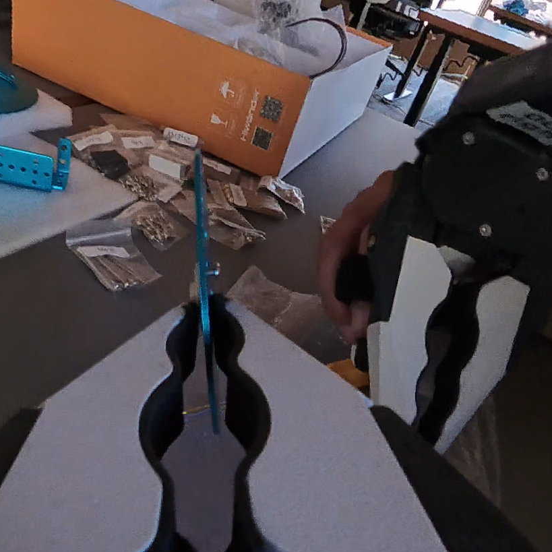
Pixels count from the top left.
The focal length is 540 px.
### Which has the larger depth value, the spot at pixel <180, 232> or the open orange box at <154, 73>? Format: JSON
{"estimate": "open orange box at <154, 73>"}

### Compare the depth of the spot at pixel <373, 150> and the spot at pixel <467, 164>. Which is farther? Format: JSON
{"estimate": "spot at pixel <373, 150>"}

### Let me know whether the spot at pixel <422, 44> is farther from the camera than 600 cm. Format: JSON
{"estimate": false}

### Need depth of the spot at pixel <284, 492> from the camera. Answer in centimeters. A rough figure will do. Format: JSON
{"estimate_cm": 8}

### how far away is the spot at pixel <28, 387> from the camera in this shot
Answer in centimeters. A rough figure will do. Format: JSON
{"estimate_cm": 22}

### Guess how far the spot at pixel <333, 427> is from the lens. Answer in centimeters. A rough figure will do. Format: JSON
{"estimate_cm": 9}

